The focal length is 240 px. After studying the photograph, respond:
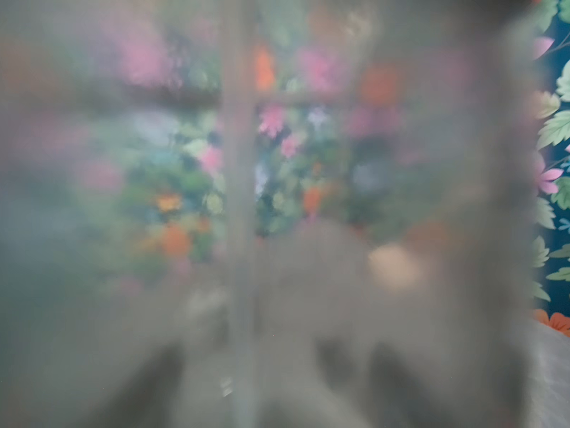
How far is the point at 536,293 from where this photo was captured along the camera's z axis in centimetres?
52.9

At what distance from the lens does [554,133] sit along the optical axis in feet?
1.583

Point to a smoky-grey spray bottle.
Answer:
(284, 259)

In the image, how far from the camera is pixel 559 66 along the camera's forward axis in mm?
457

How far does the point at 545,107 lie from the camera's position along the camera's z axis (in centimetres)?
48.0

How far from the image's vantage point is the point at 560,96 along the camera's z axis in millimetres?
470
